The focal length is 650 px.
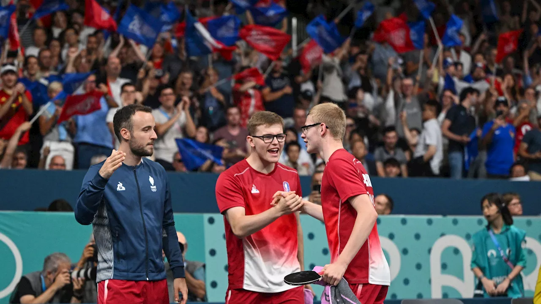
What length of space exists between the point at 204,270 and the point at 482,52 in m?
10.5

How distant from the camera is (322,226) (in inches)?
340

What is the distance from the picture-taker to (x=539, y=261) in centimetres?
959

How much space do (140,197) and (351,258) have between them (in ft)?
5.83

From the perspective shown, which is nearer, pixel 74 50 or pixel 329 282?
pixel 329 282

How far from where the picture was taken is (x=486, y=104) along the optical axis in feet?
46.0

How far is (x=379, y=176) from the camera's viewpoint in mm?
11836

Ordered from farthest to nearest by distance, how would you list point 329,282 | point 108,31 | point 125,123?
point 108,31 → point 125,123 → point 329,282

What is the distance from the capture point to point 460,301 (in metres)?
6.46

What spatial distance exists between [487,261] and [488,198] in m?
0.84

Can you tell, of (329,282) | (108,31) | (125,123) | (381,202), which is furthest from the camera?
(108,31)

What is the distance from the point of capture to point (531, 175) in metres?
13.2

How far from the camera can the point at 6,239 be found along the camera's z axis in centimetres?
745

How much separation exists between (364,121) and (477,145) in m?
2.43

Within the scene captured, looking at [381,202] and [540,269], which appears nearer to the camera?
[540,269]

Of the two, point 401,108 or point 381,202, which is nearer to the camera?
point 381,202

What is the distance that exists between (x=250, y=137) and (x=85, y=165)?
5.36 metres

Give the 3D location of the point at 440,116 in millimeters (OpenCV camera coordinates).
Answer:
(3480, -731, 13375)

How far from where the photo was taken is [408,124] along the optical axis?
13000 millimetres

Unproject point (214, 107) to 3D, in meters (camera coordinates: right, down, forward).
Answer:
(-1.00, -0.79, 11.63)

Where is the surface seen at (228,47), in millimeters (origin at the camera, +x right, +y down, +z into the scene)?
(-779, -1937, 12109)

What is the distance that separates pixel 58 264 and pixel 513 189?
835 centimetres

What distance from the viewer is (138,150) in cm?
516
